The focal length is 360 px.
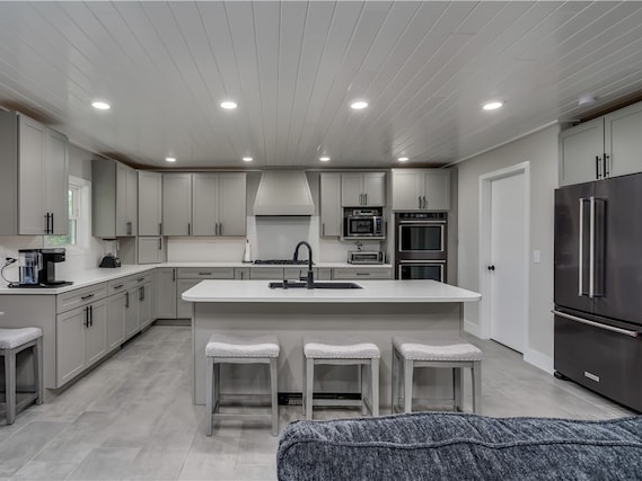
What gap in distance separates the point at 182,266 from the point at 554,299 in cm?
479

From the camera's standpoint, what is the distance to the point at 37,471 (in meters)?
2.08

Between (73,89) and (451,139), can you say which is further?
(451,139)

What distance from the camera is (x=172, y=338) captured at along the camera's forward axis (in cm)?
484

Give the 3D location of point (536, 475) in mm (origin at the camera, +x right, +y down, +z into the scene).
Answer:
(396, 432, 648)

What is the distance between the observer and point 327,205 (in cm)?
566

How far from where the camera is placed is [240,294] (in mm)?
2676

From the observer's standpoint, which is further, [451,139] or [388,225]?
[388,225]

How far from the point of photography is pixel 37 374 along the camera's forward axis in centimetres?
296

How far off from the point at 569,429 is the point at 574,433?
0.01 m

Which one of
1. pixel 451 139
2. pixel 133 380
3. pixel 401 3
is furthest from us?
pixel 451 139

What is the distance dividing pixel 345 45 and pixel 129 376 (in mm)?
3450

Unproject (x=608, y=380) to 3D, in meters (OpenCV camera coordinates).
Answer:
(2.27, 1.10, 2.76)

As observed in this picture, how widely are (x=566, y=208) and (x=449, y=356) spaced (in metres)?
1.89

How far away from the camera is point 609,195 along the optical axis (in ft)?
8.94

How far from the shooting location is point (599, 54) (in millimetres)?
2112

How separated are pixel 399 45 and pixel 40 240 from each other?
3.83 meters

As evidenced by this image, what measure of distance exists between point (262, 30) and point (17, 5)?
1119mm

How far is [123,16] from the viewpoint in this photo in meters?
1.79

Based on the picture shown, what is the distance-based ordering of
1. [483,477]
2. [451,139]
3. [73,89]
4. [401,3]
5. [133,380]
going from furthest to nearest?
[451,139] → [133,380] → [73,89] → [401,3] → [483,477]

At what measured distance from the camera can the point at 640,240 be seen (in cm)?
250

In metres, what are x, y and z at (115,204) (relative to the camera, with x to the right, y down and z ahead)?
(-2.67, -0.47, 4.79)

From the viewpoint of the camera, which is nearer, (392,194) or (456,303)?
(456,303)
